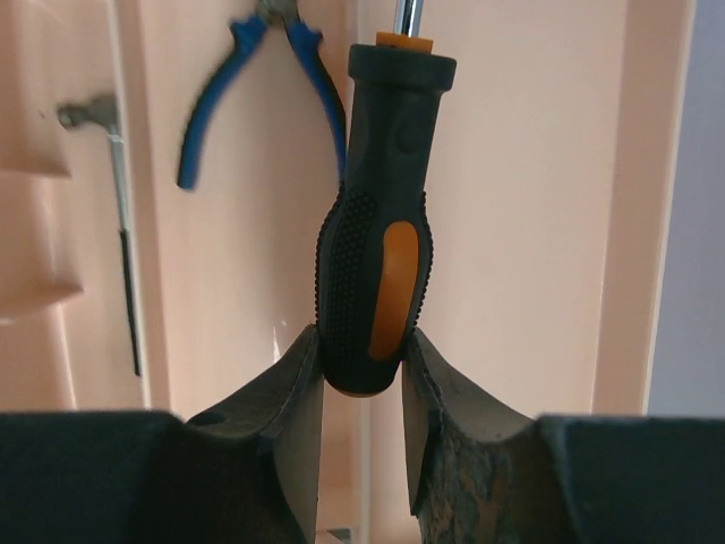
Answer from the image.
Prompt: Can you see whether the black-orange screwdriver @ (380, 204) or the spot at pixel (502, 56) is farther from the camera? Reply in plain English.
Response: The spot at pixel (502, 56) is further.

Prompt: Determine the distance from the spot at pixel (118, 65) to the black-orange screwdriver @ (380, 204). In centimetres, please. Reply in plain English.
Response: The distance is about 20.9 cm.

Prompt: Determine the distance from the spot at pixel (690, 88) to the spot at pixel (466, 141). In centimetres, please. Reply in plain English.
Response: Estimated: 29.6 cm.

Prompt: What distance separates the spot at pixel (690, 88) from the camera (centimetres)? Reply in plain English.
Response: Close to 39.3 cm.

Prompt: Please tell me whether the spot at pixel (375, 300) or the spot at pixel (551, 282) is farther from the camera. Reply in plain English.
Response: The spot at pixel (551, 282) is the more distant one.

